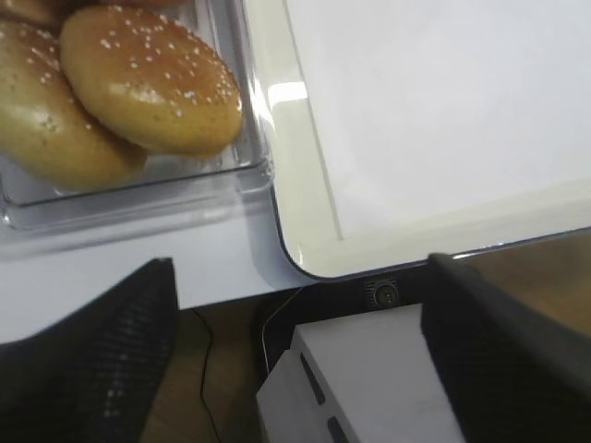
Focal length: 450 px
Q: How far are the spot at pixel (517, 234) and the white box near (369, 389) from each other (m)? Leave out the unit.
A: 0.52
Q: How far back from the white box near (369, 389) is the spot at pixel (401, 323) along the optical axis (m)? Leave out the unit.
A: 0.19
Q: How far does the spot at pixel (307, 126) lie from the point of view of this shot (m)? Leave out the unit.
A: 0.29
